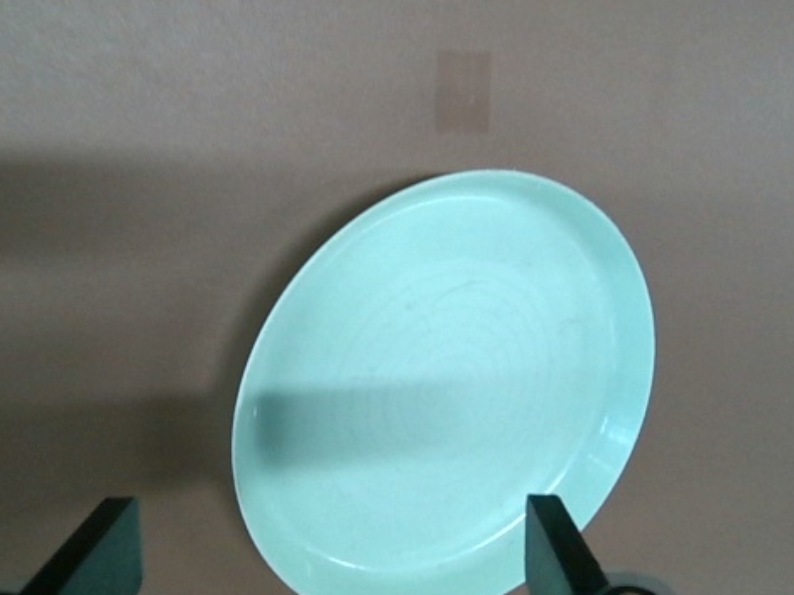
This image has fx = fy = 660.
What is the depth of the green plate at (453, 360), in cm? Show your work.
Real span ≈ 18.4 cm
Edges: (263, 556), (621, 236)
Apparent span = √((621 − 263)² + (556 − 236)²) = 480 px
Depth = focal length × real span / apparent span = 660 × 18.4 / 480 = 25.3 cm
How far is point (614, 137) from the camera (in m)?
0.272
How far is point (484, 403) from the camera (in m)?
0.273
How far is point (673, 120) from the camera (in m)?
0.283
